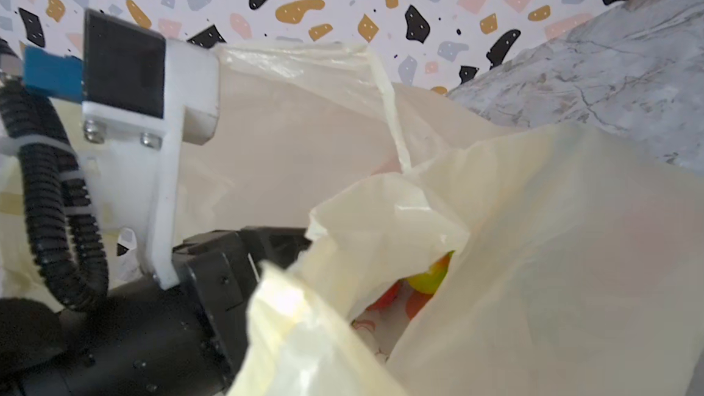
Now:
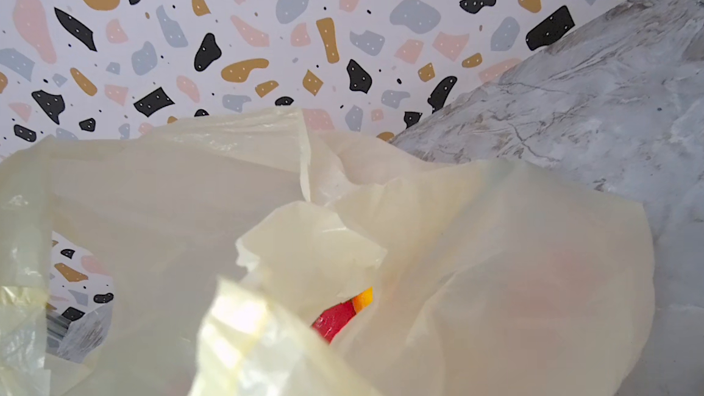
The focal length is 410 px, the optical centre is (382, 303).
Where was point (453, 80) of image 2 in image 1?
[516, 34]
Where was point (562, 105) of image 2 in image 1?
[635, 69]
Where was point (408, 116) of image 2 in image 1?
[463, 71]
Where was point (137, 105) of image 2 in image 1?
[190, 42]
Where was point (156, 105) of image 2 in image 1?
[208, 43]
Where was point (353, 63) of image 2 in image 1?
[412, 9]
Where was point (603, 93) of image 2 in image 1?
[684, 58]
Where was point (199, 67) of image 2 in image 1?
[253, 5]
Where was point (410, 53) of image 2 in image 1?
[473, 2]
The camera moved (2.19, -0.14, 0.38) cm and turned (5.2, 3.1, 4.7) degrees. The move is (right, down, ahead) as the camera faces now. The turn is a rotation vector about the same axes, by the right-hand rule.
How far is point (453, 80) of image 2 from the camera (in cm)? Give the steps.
In image 1: (516, 34)
Lens distortion: small, but non-square pixels can throw off triangulation
Depth ~ 55.8 cm
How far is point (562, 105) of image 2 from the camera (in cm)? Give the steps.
In image 1: (635, 69)
Lens distortion: small, but non-square pixels can throw off triangulation
Depth ~ 44.1 cm
